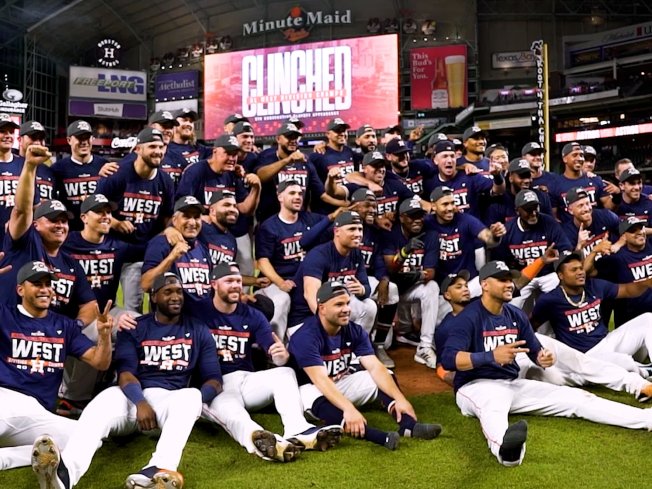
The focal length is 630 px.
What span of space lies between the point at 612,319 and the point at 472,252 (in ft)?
12.3

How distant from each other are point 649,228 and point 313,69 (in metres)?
25.0

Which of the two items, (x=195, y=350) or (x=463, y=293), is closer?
(x=195, y=350)

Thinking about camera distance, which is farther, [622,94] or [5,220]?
[622,94]

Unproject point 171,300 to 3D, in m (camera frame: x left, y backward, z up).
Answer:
(1.15, -4.63, -0.42)

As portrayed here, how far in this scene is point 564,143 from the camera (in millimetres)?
42699

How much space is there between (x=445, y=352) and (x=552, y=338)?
1972 mm

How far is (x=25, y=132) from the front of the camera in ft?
17.8

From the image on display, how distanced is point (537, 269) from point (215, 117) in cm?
2753

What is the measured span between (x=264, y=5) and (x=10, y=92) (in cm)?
1689

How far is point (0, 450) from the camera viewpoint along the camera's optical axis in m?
3.68

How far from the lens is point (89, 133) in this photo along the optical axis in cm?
622

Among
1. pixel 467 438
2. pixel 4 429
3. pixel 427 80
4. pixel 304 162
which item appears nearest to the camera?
pixel 4 429

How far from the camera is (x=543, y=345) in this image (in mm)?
5711

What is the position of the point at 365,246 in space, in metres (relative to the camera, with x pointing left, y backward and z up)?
(-0.44, -7.09, -0.02)

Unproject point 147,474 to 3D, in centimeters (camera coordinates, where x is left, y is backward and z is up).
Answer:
(99, -346, -128)

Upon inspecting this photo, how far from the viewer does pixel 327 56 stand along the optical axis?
99.5ft

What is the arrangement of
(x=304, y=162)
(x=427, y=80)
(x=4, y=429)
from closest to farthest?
(x=4, y=429) → (x=304, y=162) → (x=427, y=80)

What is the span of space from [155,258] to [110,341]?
1359 mm

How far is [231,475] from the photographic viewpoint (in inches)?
151

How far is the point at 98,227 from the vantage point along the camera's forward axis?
518cm

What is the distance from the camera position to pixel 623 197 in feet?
26.5
